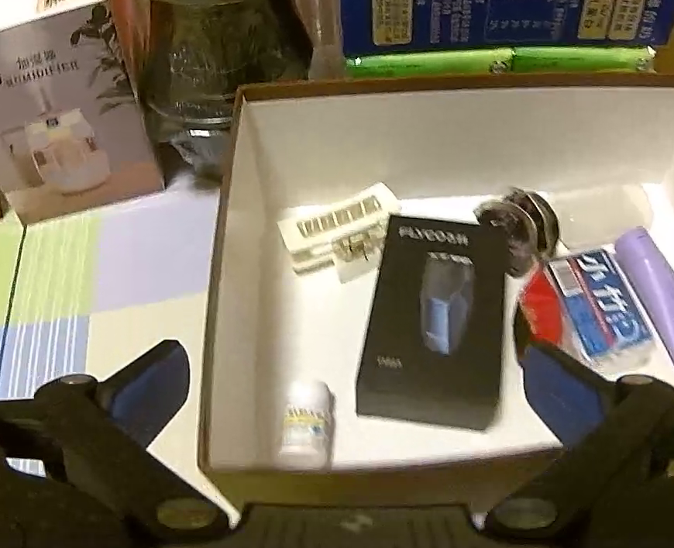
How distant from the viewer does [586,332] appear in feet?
1.077

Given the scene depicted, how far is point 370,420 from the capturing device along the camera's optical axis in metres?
0.337

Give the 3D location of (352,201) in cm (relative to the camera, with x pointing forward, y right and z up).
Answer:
(40.4, 1.1, 5.1)

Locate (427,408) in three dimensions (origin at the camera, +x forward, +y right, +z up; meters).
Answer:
(0.308, 0.049, -0.074)

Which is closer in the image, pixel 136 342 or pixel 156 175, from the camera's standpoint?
pixel 136 342

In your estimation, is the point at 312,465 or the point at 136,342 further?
the point at 136,342

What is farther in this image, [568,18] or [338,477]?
[568,18]

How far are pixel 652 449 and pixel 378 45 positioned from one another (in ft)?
1.208

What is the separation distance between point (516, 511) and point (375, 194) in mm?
354

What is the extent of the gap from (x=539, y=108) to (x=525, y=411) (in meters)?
0.201

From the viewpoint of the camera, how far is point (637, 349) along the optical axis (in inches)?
12.70

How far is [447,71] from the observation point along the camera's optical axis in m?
0.406

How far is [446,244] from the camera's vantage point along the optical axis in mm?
356

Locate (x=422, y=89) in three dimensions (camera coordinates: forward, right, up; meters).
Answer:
(0.353, 0.054, 0.117)

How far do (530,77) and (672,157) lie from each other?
16.0 cm

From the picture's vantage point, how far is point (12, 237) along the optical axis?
16.96 inches

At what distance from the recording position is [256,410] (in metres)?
0.324

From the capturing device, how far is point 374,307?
0.331 metres

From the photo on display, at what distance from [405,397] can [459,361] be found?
35 mm

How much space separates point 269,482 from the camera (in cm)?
21.4

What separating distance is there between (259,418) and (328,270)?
122 mm

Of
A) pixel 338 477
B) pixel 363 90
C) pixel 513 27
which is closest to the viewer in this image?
pixel 338 477

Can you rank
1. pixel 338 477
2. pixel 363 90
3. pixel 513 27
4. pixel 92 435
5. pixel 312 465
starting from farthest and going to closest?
pixel 513 27, pixel 363 90, pixel 312 465, pixel 338 477, pixel 92 435
